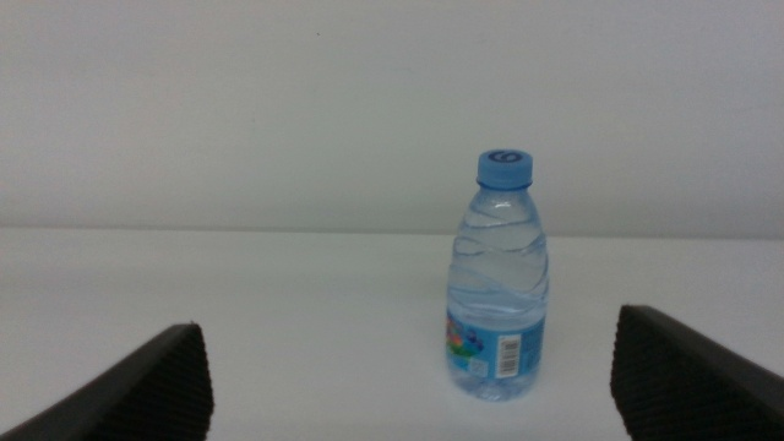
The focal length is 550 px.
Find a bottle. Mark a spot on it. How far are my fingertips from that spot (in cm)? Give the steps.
Where the fingertips would meet: pixel (421, 367), depth: about 11.9 cm
Bottle: pixel (496, 289), depth: about 33.9 cm
Ahead = object depth - fingertip depth = 33.9 - 11.9 = 22.0 cm
Right of the fingertips: about 5.8 cm
Down from the fingertips: about 1.1 cm
Distance = sqrt(ahead^2 + right^2 + down^2) = sqrt(22.0^2 + 5.8^2 + 1.1^2) = 22.8 cm
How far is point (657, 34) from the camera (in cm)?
56.0
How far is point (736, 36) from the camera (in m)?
0.56
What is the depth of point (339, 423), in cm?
37.2
